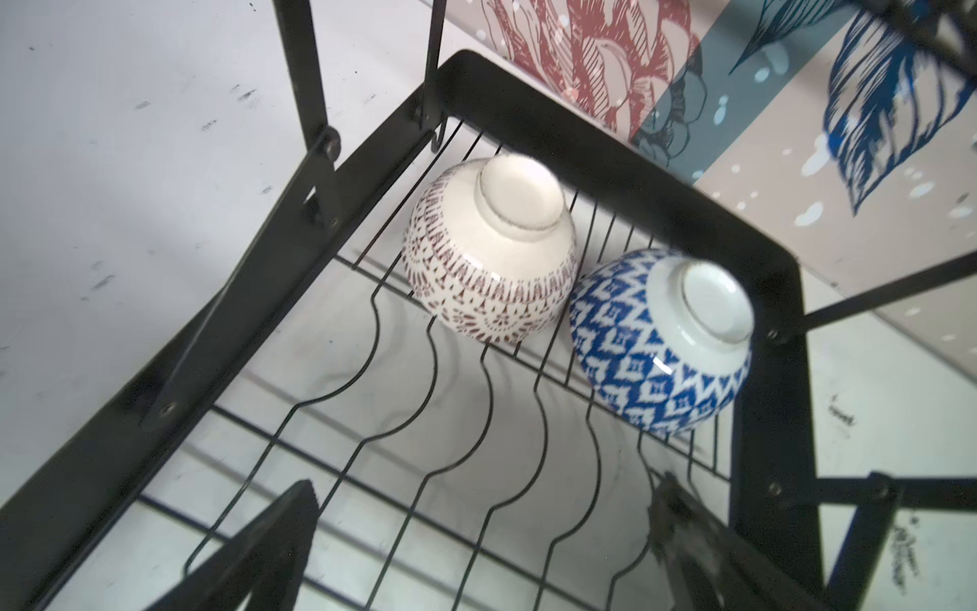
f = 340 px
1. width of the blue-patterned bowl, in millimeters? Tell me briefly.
It's about 98 millimetres across.
